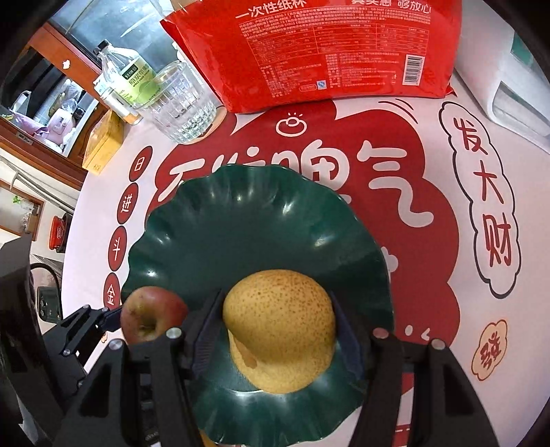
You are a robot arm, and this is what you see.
**Question:** i need the depth for the spot at pixel <347, 79>
A) 154 millimeters B) 332 millimeters
**Answer:** A

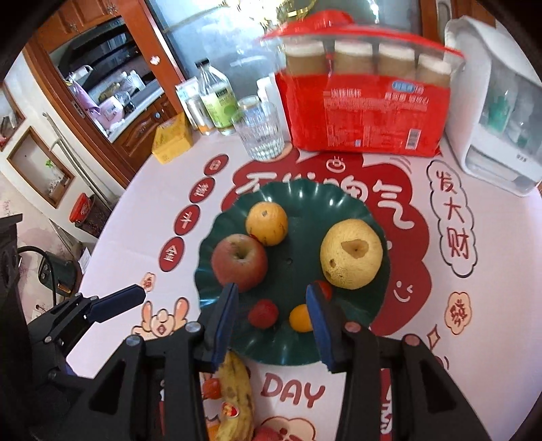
**Question:** i need the depth for the spot at pixel <364, 83>
A) 430 millimeters B) 204 millimeters
**Answer:** B

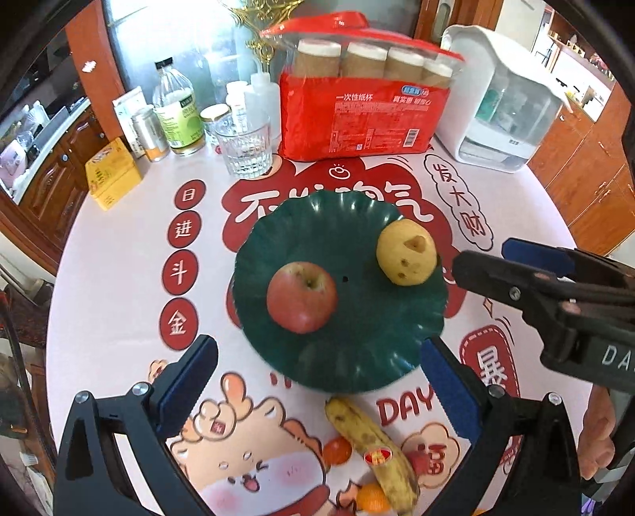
**Question:** i need the depth for the spot at pixel <282, 393>
A) 335 millimeters B) 502 millimeters C) 224 millimeters D) 149 millimeters
**Answer:** C

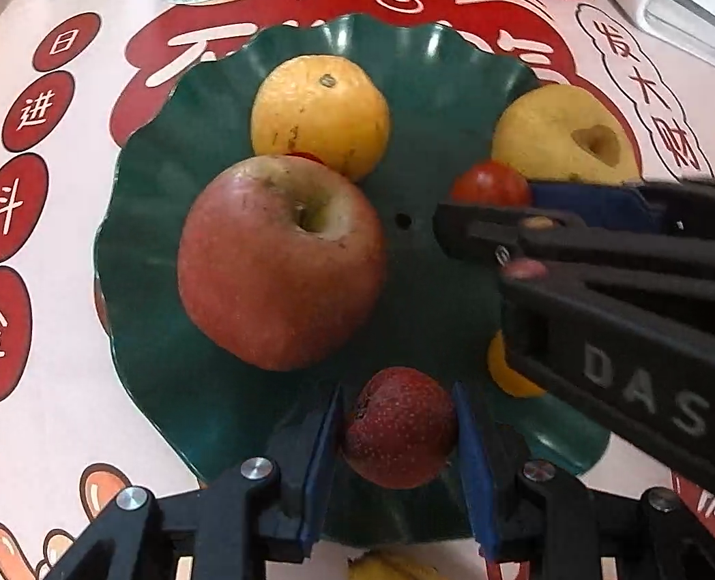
**Question:** i need the depth for the spot at pixel <232, 69>
A) 86 millimeters B) 335 millimeters C) 170 millimeters D) 44 millimeters
**Answer:** C

